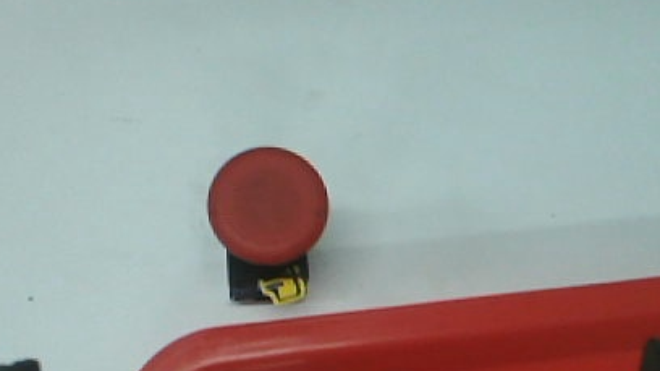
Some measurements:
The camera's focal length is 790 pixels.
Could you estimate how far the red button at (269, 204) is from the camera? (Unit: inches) It's roughly 9.9 inches from the lens.
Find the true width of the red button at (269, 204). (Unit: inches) roughly 1.4 inches
